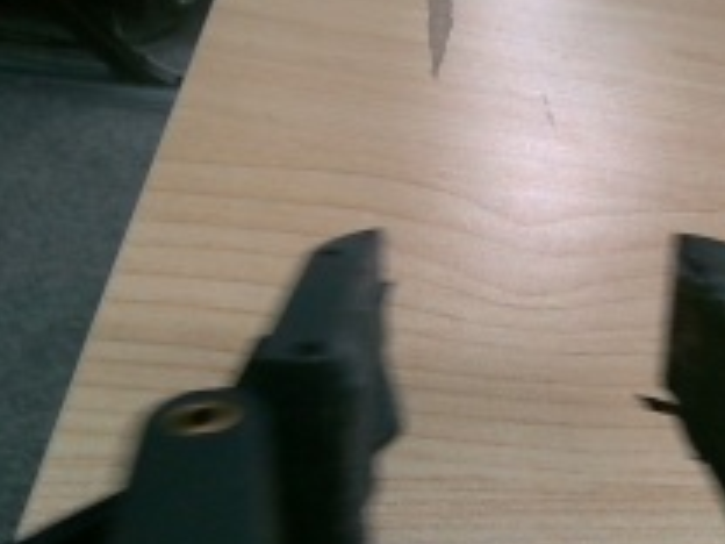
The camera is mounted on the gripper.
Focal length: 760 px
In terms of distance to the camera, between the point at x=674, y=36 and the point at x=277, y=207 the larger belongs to the point at x=674, y=36.
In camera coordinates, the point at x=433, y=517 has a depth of 137 millimetres.
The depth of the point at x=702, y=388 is 91 millimetres.
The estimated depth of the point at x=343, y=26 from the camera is 258 millimetres.
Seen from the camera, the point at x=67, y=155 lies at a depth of 1185 millimetres.
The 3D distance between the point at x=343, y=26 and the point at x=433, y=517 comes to 177 millimetres.
